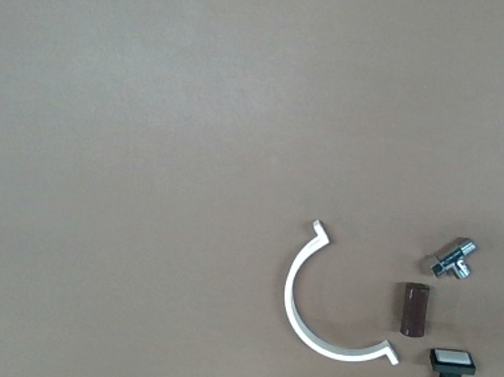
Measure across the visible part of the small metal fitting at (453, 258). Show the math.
Physical span ≈ 4.3 cm
Endpoints: (450, 271), (459, 238)
Span in pixels = √((459 − 450)² + (271 − 238)²) = 34 px
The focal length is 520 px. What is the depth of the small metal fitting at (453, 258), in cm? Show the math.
Depth = focal length × physical span ÷ span in pixels = 520 × 4.3 ÷ 34 = 65.8 cm
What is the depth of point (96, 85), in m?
0.61
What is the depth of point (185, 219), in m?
0.63
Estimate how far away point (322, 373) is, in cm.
65.7
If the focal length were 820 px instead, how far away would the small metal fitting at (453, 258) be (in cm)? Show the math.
Depth = focal length × physical span ÷ span in pixels = 820 × 4.3 ÷ 34 = 103.7 cm
